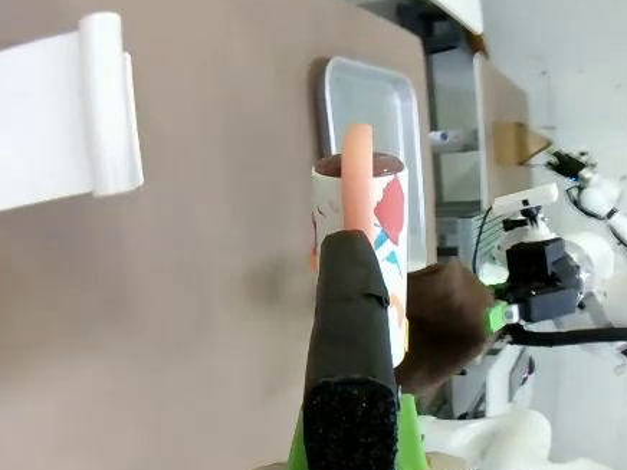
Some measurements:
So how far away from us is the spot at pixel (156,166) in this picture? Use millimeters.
The depth is 432mm.
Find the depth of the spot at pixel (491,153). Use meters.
The camera is 1.993m from the spot at pixel (491,153).
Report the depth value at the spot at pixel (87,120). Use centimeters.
About 28.7cm from the camera.
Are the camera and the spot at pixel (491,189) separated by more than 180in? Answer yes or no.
No.
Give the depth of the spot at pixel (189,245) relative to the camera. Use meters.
Depth: 0.463m.
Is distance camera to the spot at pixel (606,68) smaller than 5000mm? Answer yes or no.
Yes.
